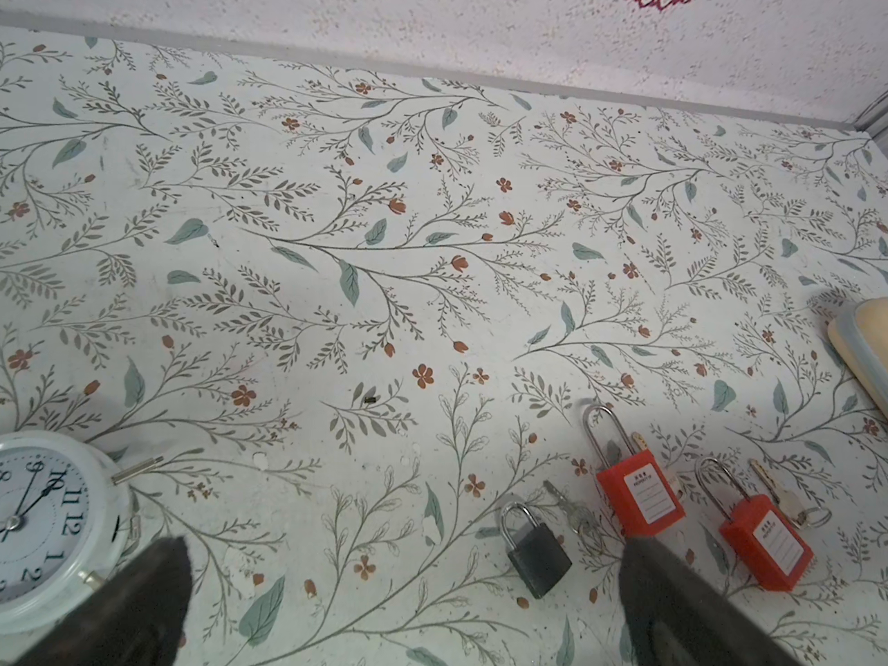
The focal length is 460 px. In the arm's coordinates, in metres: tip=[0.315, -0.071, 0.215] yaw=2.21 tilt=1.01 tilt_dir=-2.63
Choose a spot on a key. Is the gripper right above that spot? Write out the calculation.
Key: at (788, 501)
Spot straight below the gripper: (327, 582)
Gap right in the image ≈ 0.349 m
Gap up in the image ≈ 0.047 m
Image right, in the arm's axes = (cos(yaw), sin(yaw)) = (cos(2.21), sin(2.21)) = (-0.597, 0.803)
Image up, in the arm's axes = (-sin(yaw), cos(yaw)) = (-0.803, -0.597)
Move = gap right × image right + gap up × image up = 0.349 × (-0.597, 0.803) + 0.047 × (-0.803, -0.597) = (-0.246, 0.252) m
New position = tip + move = (0.315, -0.071) + (-0.246, 0.252) = (0.069, 0.181) m
Distance to move = √((-0.246)² + 0.252²) = 0.352 m
Lined up (within 0.02 m)? 0.352 ≥ 0.02, so no
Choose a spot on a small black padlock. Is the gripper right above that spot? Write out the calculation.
Small black padlock: at (539, 559)
Spot straight below the gripper: (327, 582)
Gap right in the image ≈ 0.130 m
Gap up in the image ≈ 0.011 m
Image right, in the arm's axes = (cos(yaw), sin(yaw)) = (cos(2.21), sin(2.21)) = (-0.597, 0.803)
Image up, in the arm's axes = (-sin(yaw), cos(yaw)) = (-0.803, -0.597)
Move = gap right × image right + gap up × image up = 0.130 × (-0.597, 0.803) + 0.011 × (-0.803, -0.597) = (-0.086, 0.098) m
New position = tip + move = (0.315, -0.071) + (-0.086, 0.098) = (0.229, 0.027) m
Distance to move = √((-0.086)² + 0.098²) = 0.130 m
Lined up (within 0.02 m)? 0.130 ≥ 0.02, so no
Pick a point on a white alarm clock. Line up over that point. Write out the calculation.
White alarm clock: at (18, 524)
Spot straight below the gripper: (327, 582)
Gap right in the image ≈ -0.152 m
Gap up in the image ≈ 0.023 m
Image right, in the arm's axes = (cos(yaw), sin(yaw)) = (cos(2.21), sin(2.21)) = (-0.597, 0.803)
Image up, in the arm's axes = (-sin(yaw), cos(yaw)) = (-0.803, -0.597)
Move = gap right × image right + gap up × image up = -0.152 × (-0.597, 0.803) + 0.023 × (-0.803, -0.597) = (0.072, -0.136) m
New position = tip + move = (0.315, -0.071) + (0.072, -0.136) = (0.387, -0.207) m
Distance to move = √(0.072² + (-0.136)²) = 0.154 m
Lined up before the move (within 0.02 m)? 0.154 ≥ 0.02, so no
